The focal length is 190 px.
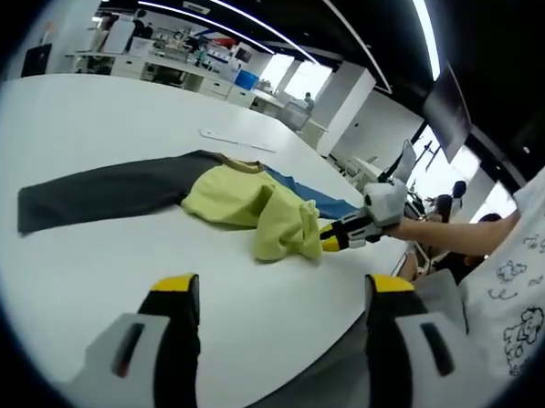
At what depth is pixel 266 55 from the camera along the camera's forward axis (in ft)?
19.26

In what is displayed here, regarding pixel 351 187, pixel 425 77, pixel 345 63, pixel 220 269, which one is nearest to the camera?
pixel 220 269

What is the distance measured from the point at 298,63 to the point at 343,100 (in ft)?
9.96

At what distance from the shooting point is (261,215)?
30.1 centimetres

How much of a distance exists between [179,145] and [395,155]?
5.12m

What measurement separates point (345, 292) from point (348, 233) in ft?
0.38

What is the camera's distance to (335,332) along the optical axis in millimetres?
234

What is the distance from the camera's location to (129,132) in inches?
13.46

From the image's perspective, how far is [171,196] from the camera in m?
0.28

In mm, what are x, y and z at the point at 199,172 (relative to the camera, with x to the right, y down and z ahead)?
(-148, -63, 367)

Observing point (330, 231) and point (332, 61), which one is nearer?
point (330, 231)

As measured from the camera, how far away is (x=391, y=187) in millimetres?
295

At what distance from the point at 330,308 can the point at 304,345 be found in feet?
0.29

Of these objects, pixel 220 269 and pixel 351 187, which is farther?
pixel 351 187

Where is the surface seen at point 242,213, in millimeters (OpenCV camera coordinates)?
(-49, 15, 312)

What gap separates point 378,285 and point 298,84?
6.64m

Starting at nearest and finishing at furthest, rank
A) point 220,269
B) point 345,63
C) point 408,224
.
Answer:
point 220,269 < point 408,224 < point 345,63

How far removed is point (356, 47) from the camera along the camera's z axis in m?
2.81

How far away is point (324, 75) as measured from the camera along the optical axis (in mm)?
4821

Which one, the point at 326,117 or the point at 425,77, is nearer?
the point at 425,77

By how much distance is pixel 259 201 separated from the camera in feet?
1.06

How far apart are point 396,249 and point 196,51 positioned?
6169mm

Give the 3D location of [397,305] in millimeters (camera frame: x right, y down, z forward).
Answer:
(56, 47, 65)
